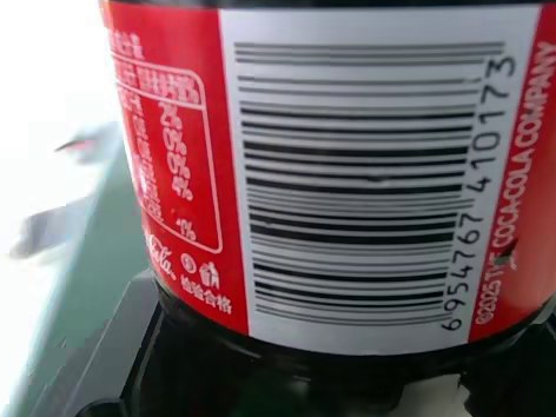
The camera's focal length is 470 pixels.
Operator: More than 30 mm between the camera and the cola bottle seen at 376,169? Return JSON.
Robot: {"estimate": true}
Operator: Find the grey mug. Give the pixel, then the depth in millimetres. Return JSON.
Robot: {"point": null, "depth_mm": null}
